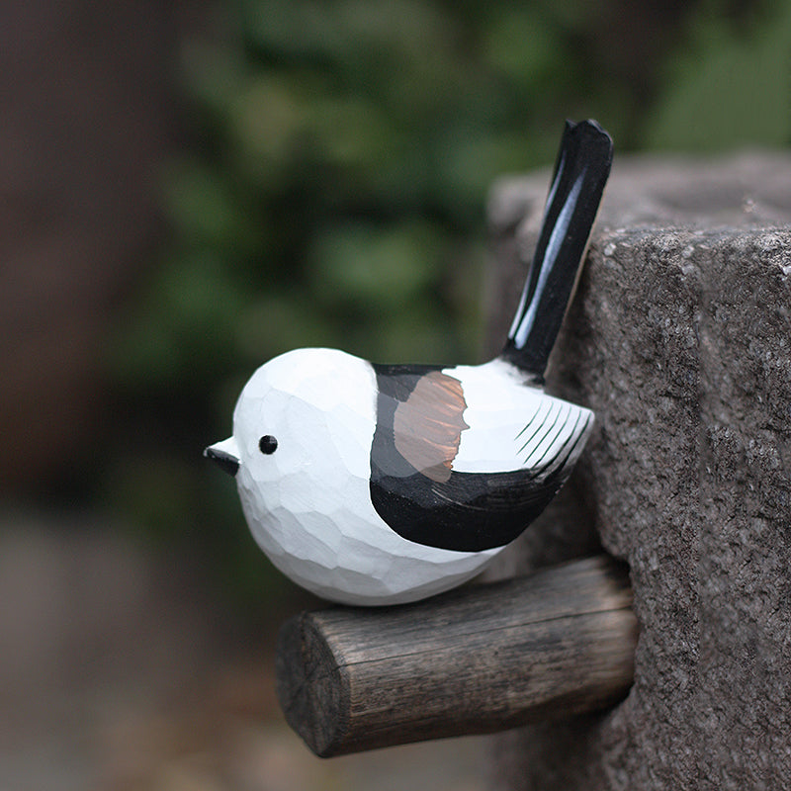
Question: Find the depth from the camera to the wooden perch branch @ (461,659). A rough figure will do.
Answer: 279 mm

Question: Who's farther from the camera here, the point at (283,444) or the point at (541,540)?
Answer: the point at (541,540)

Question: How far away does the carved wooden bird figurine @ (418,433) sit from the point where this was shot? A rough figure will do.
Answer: 270 mm

